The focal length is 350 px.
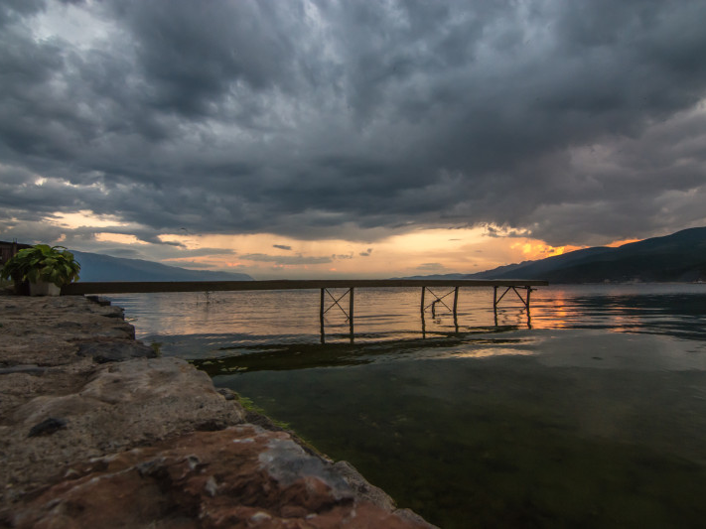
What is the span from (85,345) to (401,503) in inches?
167

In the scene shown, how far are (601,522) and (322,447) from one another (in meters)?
3.29

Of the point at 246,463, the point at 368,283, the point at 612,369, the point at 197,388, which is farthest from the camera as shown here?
the point at 368,283

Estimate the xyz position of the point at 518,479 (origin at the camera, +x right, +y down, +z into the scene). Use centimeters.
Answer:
(198, 257, 408)

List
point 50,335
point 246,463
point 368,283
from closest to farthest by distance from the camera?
1. point 246,463
2. point 50,335
3. point 368,283

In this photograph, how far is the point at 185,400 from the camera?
257cm

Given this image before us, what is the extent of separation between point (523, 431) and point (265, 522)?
17.4 ft

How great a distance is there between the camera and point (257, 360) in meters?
10.8

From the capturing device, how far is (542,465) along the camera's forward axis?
171 inches

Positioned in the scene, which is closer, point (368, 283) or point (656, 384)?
point (656, 384)

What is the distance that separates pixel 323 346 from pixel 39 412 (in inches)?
442

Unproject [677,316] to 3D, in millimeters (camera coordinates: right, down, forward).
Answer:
(21883, 3529, 22859)

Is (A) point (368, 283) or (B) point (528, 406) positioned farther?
(A) point (368, 283)

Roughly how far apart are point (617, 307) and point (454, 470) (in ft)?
116

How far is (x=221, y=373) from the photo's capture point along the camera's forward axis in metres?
9.28

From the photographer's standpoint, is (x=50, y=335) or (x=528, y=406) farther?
(x=528, y=406)

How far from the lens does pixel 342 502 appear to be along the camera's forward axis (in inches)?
59.0

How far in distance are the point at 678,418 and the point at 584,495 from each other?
349 cm

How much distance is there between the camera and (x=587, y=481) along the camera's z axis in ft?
13.1

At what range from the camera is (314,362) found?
1037cm

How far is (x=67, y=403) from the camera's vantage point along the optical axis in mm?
2356

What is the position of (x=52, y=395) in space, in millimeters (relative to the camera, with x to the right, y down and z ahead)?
(-2262, 993, 2663)

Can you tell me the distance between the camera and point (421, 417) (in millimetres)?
5933
